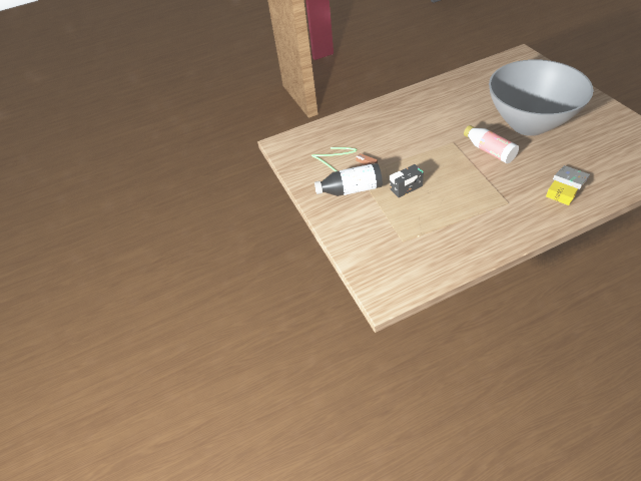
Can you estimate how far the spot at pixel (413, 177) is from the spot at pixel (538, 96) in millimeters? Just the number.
455

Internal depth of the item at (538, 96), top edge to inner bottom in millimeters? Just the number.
114

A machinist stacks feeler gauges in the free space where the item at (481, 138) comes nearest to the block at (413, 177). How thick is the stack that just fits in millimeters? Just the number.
184

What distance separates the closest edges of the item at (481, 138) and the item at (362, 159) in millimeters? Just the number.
232

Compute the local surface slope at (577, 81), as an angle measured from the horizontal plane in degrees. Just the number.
70

